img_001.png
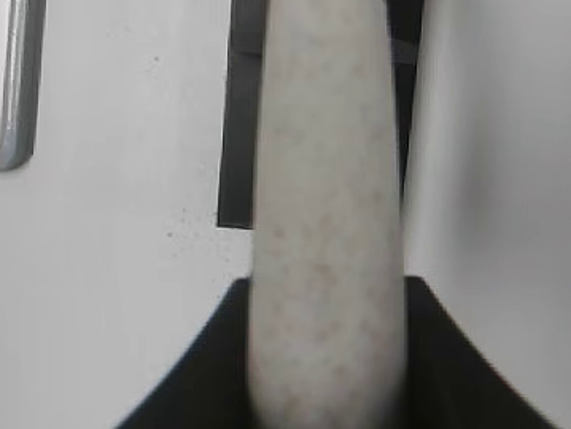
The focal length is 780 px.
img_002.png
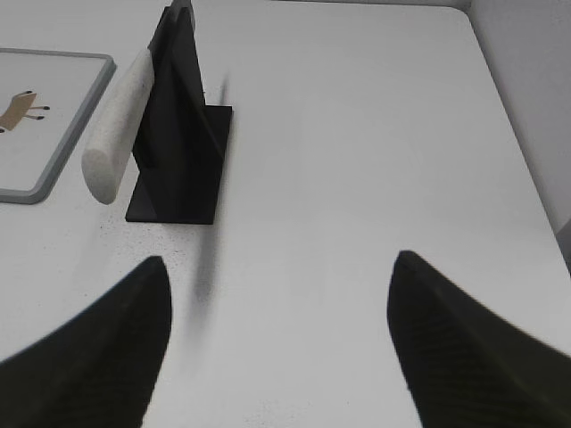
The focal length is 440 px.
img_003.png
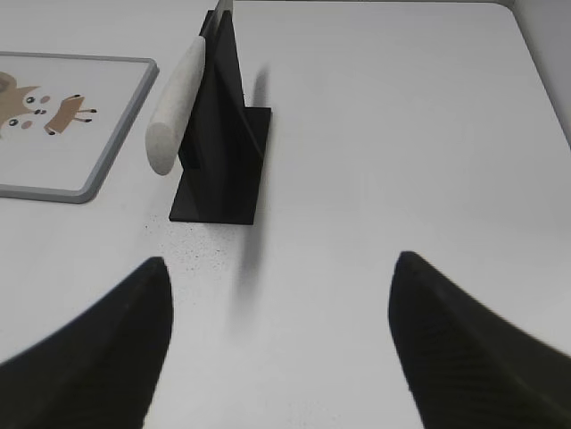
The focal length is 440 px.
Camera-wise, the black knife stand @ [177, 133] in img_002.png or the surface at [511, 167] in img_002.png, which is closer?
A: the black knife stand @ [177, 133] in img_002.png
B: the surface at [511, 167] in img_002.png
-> A
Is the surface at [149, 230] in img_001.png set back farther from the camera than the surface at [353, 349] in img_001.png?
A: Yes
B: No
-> A
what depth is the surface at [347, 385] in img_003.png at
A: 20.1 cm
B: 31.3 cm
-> B
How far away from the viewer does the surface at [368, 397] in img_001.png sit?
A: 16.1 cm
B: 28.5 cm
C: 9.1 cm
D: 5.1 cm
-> C
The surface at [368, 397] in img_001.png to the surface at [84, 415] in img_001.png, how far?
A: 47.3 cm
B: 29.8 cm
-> B
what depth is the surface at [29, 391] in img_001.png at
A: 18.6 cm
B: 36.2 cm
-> B
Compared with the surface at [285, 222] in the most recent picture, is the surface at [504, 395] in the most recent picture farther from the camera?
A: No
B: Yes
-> A
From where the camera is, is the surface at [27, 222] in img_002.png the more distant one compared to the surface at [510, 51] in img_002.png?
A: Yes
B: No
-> B
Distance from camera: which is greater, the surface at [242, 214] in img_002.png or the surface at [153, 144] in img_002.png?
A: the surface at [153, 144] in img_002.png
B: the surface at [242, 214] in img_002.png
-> B
